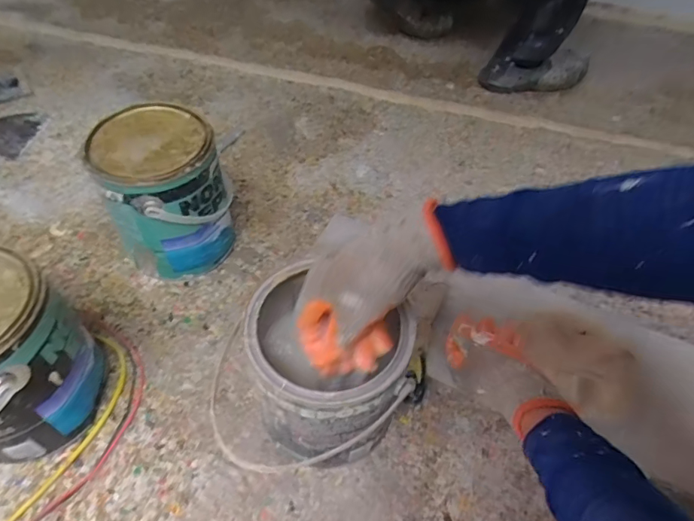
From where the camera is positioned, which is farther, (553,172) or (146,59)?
(146,59)

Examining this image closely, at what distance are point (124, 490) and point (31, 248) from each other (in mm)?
426

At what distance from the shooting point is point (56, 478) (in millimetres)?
515

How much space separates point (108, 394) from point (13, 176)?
50.1cm

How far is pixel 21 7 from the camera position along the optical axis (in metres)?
1.248

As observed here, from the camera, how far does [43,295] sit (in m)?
0.442

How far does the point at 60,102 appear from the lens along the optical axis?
979 mm

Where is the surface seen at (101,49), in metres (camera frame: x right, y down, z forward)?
(-0.606, -0.521, 1.128)

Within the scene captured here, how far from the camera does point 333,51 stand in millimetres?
1175

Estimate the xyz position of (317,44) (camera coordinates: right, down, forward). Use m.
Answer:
(-0.077, -0.556, 1.180)

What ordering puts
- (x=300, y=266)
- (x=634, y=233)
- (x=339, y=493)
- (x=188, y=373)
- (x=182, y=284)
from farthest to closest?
(x=182, y=284) > (x=188, y=373) > (x=339, y=493) > (x=300, y=266) > (x=634, y=233)

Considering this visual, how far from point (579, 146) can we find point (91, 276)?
3.146ft

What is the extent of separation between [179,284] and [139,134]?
0.219 meters

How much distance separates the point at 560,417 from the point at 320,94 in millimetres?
863

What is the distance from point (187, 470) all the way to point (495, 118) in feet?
2.977

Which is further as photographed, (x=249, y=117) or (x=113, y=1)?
(x=113, y=1)

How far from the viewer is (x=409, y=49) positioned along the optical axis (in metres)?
1.185

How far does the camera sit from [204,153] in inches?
22.86

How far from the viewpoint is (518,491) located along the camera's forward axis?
1.724 ft

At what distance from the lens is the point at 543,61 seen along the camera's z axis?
1.038m

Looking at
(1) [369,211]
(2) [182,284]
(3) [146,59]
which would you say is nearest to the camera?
(2) [182,284]

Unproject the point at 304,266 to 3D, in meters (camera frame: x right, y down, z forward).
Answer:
(-0.044, 0.006, 0.472)

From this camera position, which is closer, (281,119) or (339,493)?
(339,493)
